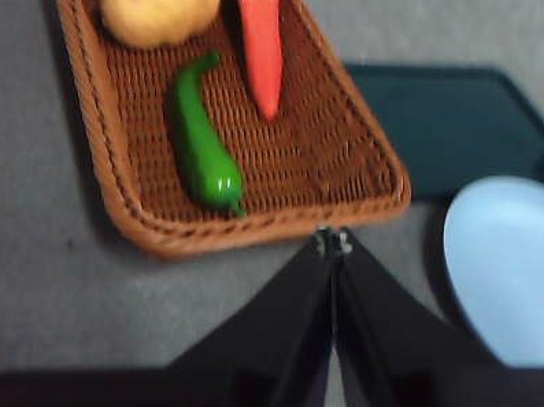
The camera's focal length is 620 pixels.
> can u tell if the pepper is left or right of gripper
Left.
> Teleop here — fingers closer to the orange-red carrot or the brown wicker basket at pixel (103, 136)?
The brown wicker basket.
> Report the depth value at the tan potato. (in cm)
About 45.4 cm.
> which way to nudge the arm for the tan potato, left or right
Left.
> Compute the distance along the gripper's forward axis from the finger tips to the pepper. (in cm)
About 25.5 cm.
